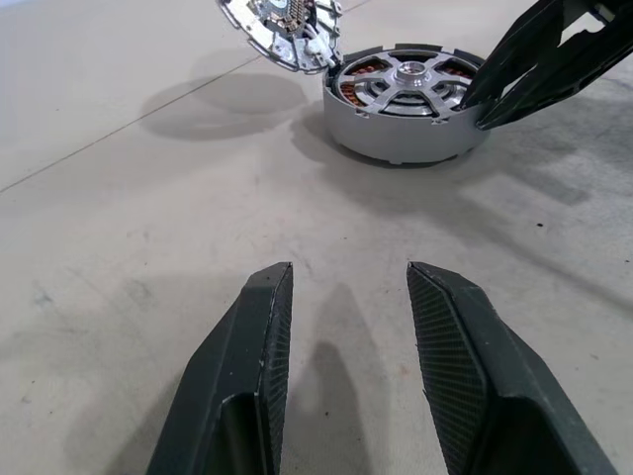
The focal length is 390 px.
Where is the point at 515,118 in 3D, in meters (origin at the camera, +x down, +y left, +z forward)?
(-0.055, -0.089, 0.173)

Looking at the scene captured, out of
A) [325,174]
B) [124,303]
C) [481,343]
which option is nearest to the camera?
[481,343]

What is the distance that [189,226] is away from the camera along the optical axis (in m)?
0.17

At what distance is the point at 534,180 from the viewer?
0.611 ft

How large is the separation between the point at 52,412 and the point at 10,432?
0.01 meters

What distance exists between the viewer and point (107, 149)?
0.22 m

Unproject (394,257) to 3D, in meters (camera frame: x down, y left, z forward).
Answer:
(0.007, -0.031, 0.155)

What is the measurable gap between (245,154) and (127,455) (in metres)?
0.15

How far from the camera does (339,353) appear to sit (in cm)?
12.6

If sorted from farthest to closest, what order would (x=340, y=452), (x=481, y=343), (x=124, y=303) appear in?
1. (x=124, y=303)
2. (x=340, y=452)
3. (x=481, y=343)

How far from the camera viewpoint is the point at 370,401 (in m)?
0.12

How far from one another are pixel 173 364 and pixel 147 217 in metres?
0.08

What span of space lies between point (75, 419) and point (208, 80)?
0.23 meters

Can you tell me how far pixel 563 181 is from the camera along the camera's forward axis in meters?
0.18

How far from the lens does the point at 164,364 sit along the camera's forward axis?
12.8cm

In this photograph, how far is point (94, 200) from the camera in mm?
187

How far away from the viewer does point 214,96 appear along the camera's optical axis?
261mm

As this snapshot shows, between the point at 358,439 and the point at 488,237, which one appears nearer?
the point at 358,439

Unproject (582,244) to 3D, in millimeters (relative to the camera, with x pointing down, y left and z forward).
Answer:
(2, -108, 156)

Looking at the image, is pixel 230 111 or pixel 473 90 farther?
pixel 230 111

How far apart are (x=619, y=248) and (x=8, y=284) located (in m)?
0.25

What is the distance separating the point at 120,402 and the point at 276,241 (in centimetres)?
8.0

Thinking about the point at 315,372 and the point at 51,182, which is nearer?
the point at 315,372
